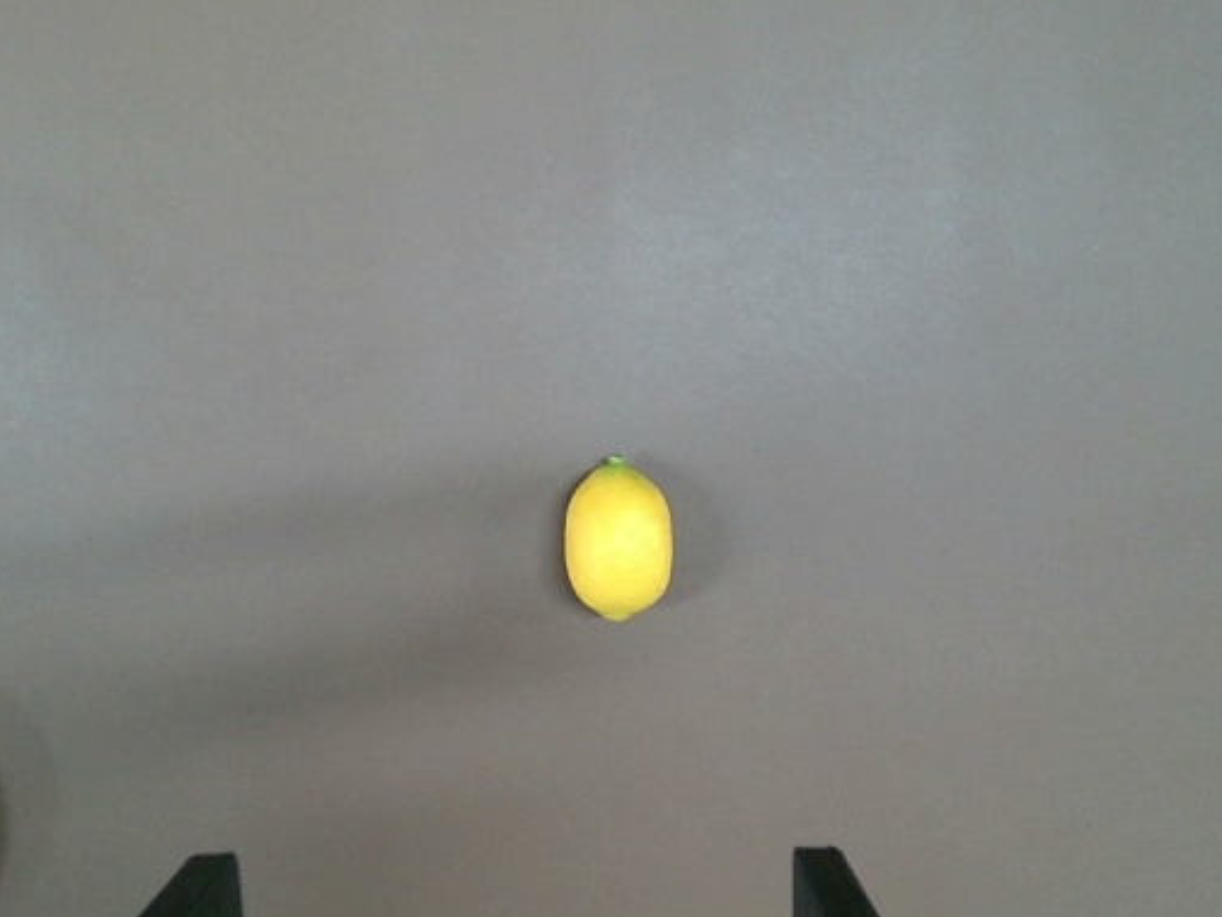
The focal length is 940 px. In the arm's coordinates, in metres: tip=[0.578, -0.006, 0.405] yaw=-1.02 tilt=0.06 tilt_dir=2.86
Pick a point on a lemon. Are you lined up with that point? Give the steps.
Lemon: at (615, 516)
Going straight down, the gripper lands at: (582, 528)
Error right in the image: about 0.018 m
Error up in the image: about 0.007 m
Image right, in the arm's axes = (cos(yaw), sin(yaw)) = (cos(-1.02), sin(-1.02)) = (0.523, -0.852)
Image up, in the arm's axes = (-sin(yaw), cos(yaw)) = (0.852, 0.523)
Move = error right * image right + error up * image up = 0.018 * (0.523, -0.852) + 0.007 * (0.852, 0.523) = (0.015, -0.012) m
Target = tip + move = (0.578, -0.006) + (0.015, -0.012) = (0.593, -0.018) m
Length of the move = sqrt(0.015^2 + (-0.012)^2) = 0.019 m
Lined up (within 0.02 m)? 0.019 < 0.02, so yes
